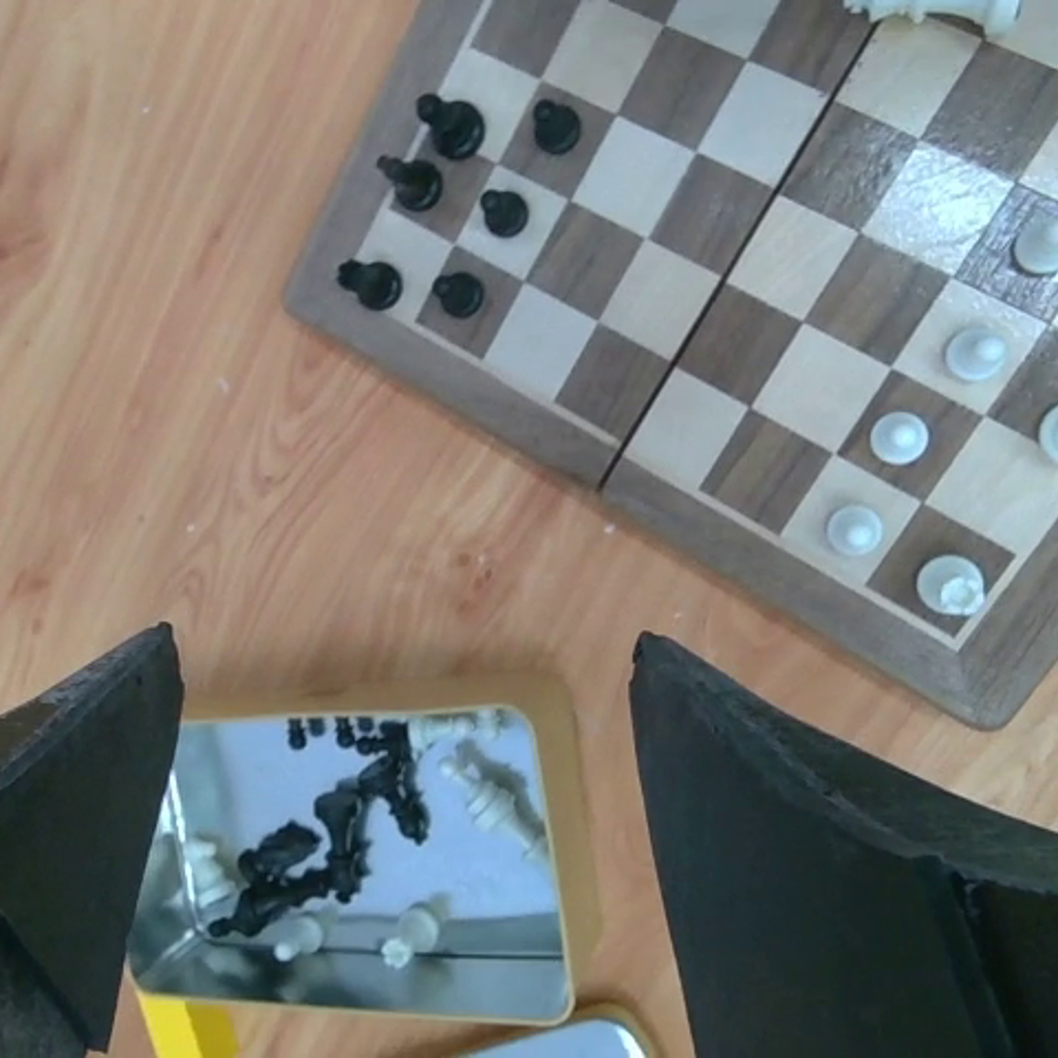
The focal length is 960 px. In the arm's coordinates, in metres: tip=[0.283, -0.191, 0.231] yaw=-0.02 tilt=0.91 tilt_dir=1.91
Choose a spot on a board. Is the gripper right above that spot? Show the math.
Board: at (724, 373)
Going straight down, the gripper lands at: (648, 556)
Error right in the image: about 0.027 m
Error up in the image: about 0.063 m
Image right, in the arm's axes = (cos(yaw), sin(yaw)) = (cos(-0.02), sin(-0.02)) = (1.000, -0.020)
Image up, in the arm's axes = (-sin(yaw), cos(yaw)) = (0.020, 1.000)
Move = error right * image right + error up * image up = 0.027 * (1.000, -0.020) + 0.063 * (0.020, 1.000) = (0.028, 0.062) m
New position = tip + move = (0.283, -0.191) + (0.028, 0.062) = (0.311, -0.129) m
Distance to move = sqrt(0.028^2 + 0.062^2) = 0.068 m
Lined up (within 0.02 m)? 0.068 >= 0.02, so no
